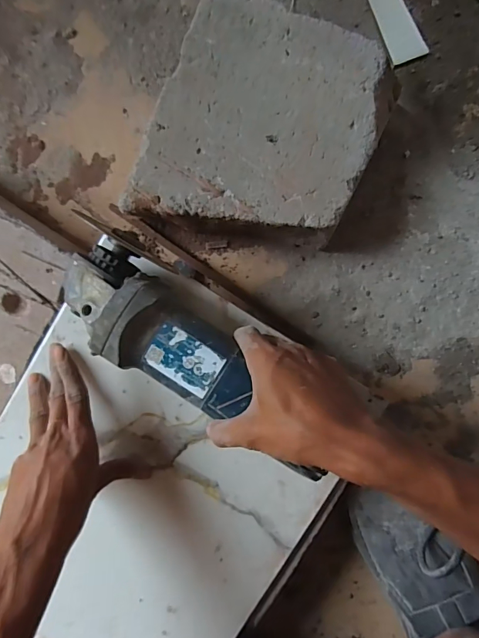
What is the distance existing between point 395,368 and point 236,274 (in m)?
0.197

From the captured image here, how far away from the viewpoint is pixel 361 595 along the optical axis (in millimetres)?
444

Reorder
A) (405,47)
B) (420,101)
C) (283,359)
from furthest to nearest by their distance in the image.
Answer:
(420,101) > (405,47) > (283,359)

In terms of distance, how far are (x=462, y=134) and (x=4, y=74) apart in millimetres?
500

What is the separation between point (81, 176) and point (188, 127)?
16.1 centimetres

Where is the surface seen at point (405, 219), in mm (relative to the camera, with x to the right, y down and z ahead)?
(172, -103, 431)

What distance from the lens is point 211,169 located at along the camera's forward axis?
0.380 meters

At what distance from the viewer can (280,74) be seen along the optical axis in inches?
14.49

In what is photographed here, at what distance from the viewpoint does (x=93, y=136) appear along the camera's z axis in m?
0.467

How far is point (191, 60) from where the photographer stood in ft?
1.234

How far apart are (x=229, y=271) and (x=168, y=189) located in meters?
0.113

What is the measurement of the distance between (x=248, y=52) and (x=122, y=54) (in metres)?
0.171

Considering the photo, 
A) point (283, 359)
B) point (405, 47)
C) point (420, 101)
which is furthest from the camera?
point (420, 101)

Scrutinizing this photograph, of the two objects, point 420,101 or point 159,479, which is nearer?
point 159,479

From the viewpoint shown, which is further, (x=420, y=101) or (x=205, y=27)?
(x=420, y=101)

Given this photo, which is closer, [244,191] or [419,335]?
[244,191]

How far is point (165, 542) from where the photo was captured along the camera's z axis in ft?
1.258

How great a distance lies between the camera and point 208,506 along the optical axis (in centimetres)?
37.8

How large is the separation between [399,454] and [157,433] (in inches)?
8.71

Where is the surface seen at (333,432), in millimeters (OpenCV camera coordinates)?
(57, 69, 252)

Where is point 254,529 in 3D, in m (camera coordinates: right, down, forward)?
(0.014, 0.191, 0.374)

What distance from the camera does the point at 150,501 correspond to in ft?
1.258

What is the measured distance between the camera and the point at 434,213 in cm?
42.7
